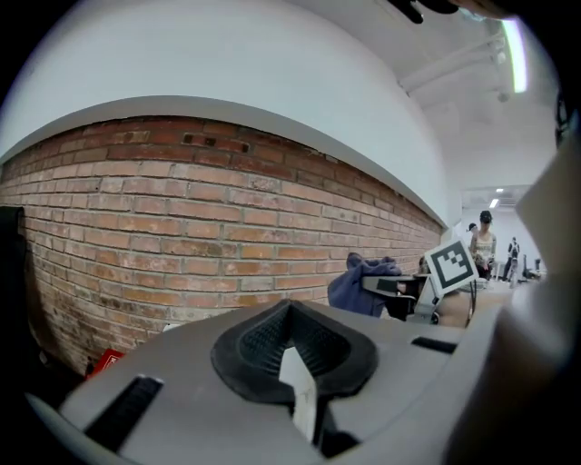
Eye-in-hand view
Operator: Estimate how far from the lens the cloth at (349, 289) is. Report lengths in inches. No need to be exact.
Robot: 9 in
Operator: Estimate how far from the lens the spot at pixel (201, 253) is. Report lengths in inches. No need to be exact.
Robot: 15 in
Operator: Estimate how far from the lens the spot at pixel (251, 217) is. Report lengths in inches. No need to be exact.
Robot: 17 in
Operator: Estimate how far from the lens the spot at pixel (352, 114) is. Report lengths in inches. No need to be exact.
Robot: 17 in
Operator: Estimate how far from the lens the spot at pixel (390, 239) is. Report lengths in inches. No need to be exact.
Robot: 31 in
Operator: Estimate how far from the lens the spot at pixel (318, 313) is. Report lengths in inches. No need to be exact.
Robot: 3 in
